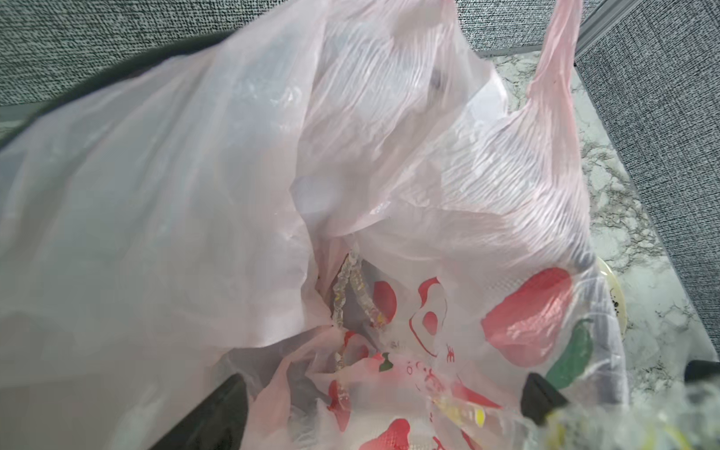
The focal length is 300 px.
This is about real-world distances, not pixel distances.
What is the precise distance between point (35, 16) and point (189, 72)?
0.346 metres

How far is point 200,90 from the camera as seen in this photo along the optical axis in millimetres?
94

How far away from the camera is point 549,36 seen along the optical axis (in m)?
0.144

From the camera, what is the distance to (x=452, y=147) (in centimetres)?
12.7

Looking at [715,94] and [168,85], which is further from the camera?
[715,94]

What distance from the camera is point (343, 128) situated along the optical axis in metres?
0.132

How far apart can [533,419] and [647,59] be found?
2.421 ft

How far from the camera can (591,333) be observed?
0.417 feet

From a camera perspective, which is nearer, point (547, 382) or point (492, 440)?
point (547, 382)

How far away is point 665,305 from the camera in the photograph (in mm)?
483

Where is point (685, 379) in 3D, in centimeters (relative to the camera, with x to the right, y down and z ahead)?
(53.2, 23.6, 45.1)

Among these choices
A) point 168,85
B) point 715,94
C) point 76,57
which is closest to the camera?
point 168,85

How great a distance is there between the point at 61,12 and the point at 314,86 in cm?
34.6

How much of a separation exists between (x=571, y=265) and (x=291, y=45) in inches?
5.79

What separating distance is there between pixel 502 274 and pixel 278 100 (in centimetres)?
13.6

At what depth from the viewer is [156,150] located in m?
0.097

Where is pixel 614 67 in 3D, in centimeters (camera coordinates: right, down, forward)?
(51.4, -29.9, 55.9)

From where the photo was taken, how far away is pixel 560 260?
13.6cm

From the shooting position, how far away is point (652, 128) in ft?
1.736

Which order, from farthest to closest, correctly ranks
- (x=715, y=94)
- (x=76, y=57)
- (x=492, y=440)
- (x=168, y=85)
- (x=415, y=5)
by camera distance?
(x=715, y=94) → (x=76, y=57) → (x=492, y=440) → (x=415, y=5) → (x=168, y=85)

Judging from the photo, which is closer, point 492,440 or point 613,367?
point 613,367

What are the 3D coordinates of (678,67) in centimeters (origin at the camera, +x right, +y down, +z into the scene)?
(55.5, -25.8, 47.6)
